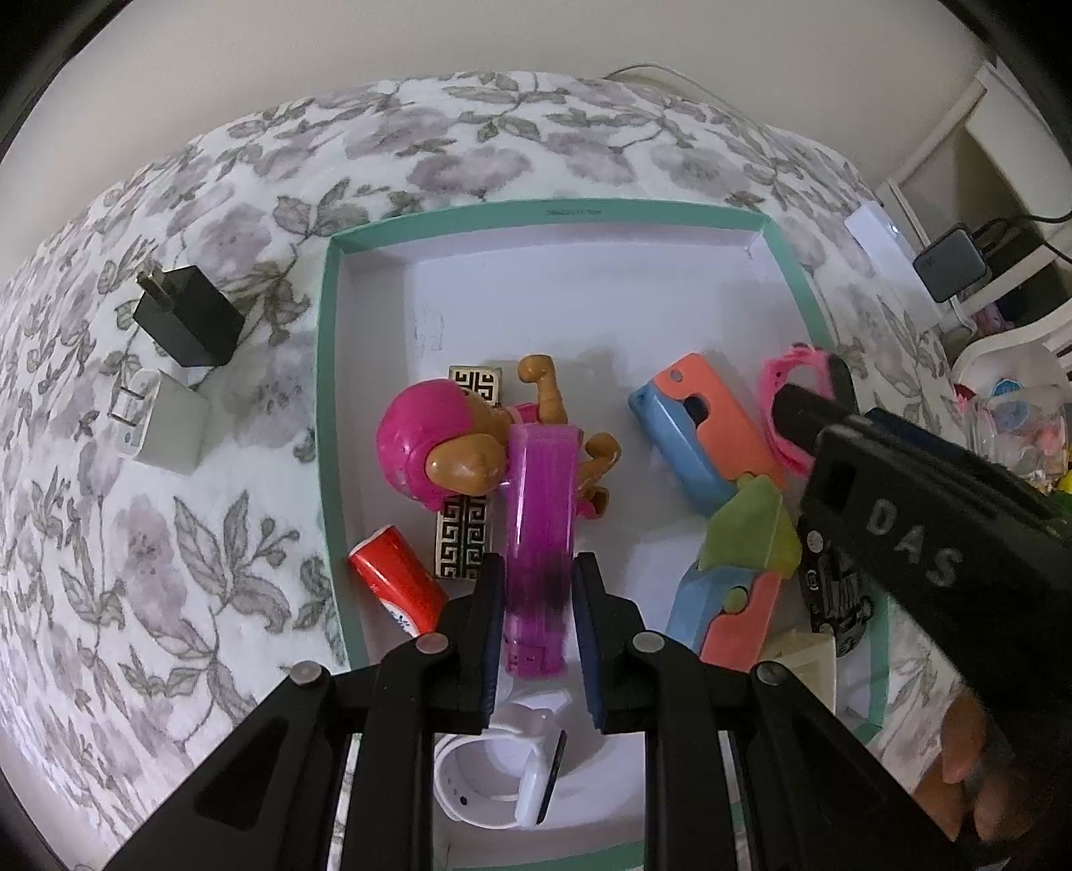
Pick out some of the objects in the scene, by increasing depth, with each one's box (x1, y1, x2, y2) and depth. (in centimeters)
- red small can: [348, 525, 448, 636]; 12.8 cm
- black toy car: [797, 517, 874, 657]; 14.2 cm
- teal-rimmed white box: [316, 200, 888, 871]; 16.3 cm

